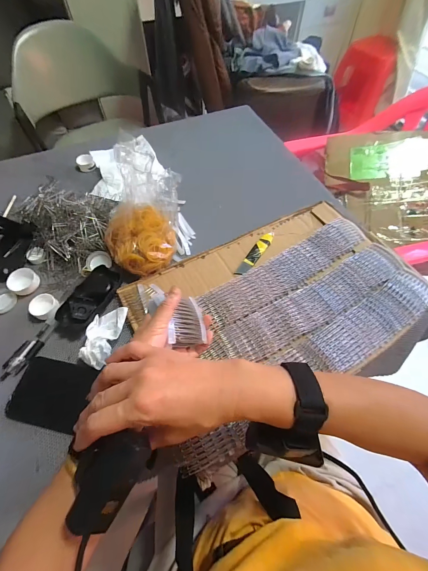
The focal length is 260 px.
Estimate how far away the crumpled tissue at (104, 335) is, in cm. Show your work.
Edges: (123, 306), (93, 368)
Actual size ~ 9.8 cm
Apparent size = sqrt((123 - 93)**2 + (368 - 306)**2) = 69 px
Distance = focal length * actual size / apparent size = 260 * 9.8 / 69 = 36.9 cm
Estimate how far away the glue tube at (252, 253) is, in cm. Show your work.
Edges: (272, 232), (238, 275)
Actual size ~ 9.7 cm
Apparent size = sqrt((272 - 238)**2 + (275 - 232)**2) = 55 px
Distance = focal length * actual size / apparent size = 260 * 9.7 / 55 = 45.9 cm
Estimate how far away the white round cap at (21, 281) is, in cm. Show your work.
Edges: (6, 282), (40, 281)
Actual size ~ 5.8 cm
Apparent size = sqrt((40 - 6)**2 + (282 - 281)**2) = 34 px
Distance = focal length * actual size / apparent size = 260 * 5.8 / 34 = 44.4 cm
